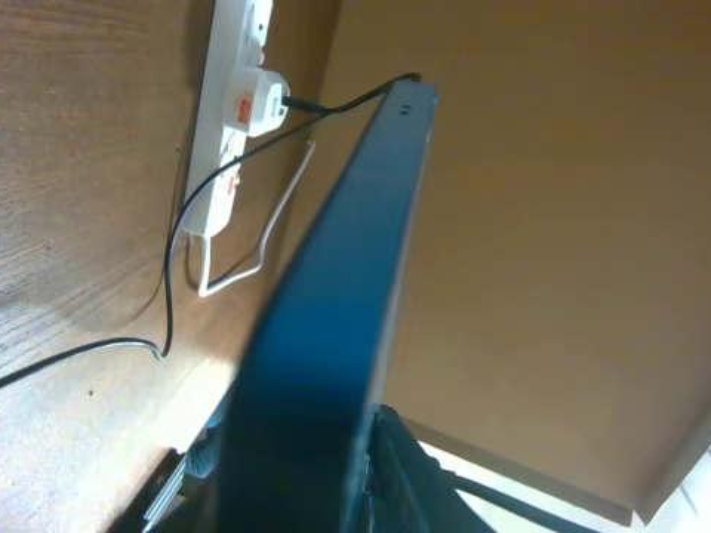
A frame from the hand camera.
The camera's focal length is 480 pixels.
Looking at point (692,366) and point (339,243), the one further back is point (692,366).
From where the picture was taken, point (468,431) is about 913 mm away.
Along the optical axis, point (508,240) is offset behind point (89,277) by 463 mm.
